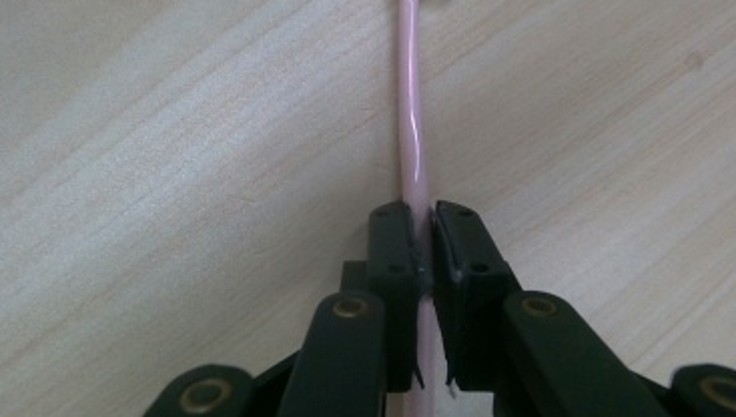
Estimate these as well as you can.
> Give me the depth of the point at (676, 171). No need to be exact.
The camera sees the point at (676, 171) at a depth of 13 centimetres.
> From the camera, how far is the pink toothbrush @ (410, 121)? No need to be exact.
From where the picture was taken, the pink toothbrush @ (410, 121) is about 11 centimetres away.
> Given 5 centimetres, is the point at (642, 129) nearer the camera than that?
nope
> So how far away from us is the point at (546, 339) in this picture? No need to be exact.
The distance from the camera to the point at (546, 339) is 6 centimetres.
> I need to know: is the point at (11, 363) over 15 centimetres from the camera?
nope
